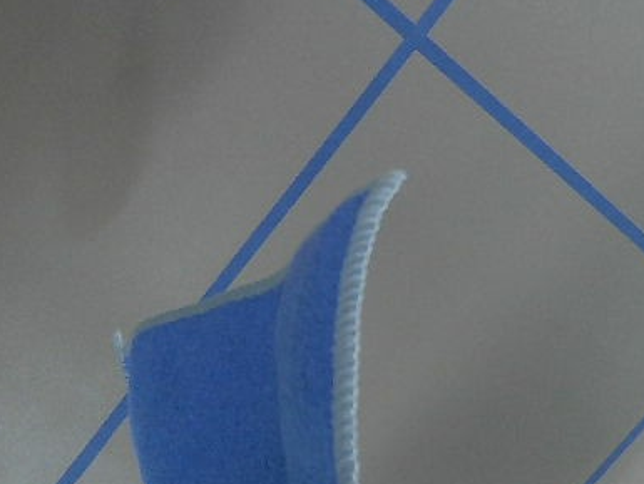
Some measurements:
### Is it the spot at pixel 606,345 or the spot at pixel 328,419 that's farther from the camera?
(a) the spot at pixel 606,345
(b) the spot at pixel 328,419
a

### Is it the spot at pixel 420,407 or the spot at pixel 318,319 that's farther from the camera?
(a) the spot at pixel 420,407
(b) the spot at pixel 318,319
a

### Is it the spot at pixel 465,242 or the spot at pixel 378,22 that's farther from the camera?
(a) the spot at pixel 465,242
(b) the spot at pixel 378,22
a

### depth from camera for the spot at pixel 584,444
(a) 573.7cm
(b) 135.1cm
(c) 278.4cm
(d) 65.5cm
d

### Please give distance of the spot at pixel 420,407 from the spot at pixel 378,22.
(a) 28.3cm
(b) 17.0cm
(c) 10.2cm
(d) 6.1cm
a

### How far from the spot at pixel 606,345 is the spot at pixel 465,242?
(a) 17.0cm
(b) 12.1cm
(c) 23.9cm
a

